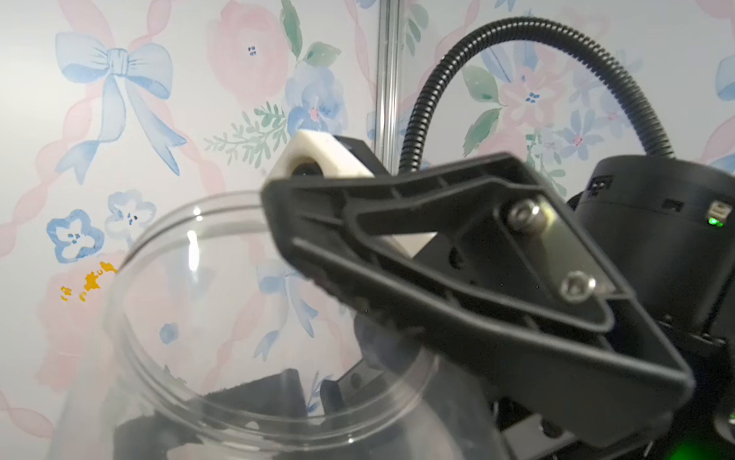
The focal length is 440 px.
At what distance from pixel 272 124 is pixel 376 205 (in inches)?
26.68

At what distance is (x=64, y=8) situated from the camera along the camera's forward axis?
0.484 metres

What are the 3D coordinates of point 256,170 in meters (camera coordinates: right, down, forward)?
(-0.182, -0.085, 0.698)

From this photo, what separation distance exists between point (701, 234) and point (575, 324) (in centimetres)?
11.7

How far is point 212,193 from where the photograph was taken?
634mm

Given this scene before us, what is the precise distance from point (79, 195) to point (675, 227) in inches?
21.80

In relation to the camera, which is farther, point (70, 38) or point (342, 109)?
point (342, 109)

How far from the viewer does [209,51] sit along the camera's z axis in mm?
633

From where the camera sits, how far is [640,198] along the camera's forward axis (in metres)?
0.180

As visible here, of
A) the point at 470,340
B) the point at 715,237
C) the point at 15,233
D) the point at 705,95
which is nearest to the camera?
the point at 470,340

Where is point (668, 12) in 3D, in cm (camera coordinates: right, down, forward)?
(37.8, -25.3, 67.7)

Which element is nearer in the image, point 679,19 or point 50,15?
point 50,15

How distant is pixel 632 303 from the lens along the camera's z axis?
9.2 cm

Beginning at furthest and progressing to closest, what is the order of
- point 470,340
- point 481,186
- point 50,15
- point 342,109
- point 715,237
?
1. point 342,109
2. point 50,15
3. point 715,237
4. point 481,186
5. point 470,340

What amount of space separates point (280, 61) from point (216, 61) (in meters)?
0.120

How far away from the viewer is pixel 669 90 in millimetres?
673

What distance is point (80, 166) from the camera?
1.614ft

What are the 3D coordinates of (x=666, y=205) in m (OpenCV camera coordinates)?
(0.103, -0.006, 0.174)

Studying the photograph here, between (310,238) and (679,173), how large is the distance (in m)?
0.160

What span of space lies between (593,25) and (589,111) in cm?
11.1

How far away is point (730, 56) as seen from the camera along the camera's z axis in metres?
0.638

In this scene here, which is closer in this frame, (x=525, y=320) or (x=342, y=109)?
(x=525, y=320)

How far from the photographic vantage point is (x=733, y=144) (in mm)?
633
